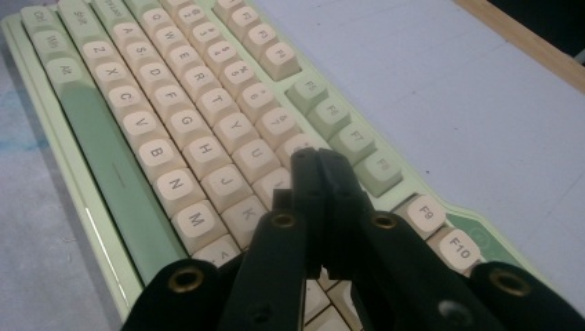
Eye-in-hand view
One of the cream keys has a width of 16 mm.
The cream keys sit 139 mm from the camera.
